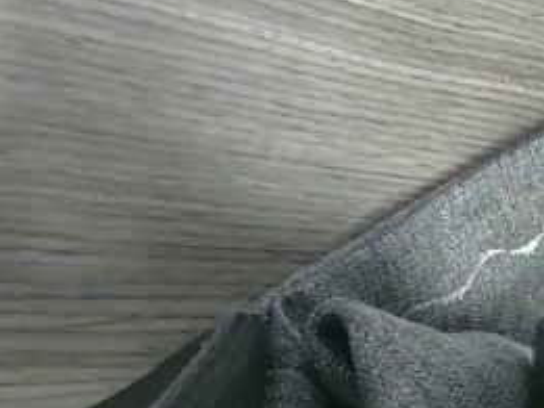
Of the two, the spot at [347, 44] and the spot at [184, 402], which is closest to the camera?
spot at [184, 402]
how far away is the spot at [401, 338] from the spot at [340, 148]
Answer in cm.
4.0
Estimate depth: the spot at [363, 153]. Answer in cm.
16.7
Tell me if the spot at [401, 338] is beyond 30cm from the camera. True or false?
false
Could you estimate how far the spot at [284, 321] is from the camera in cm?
15.9
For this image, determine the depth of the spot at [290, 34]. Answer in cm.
15.5
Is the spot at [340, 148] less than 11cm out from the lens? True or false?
false
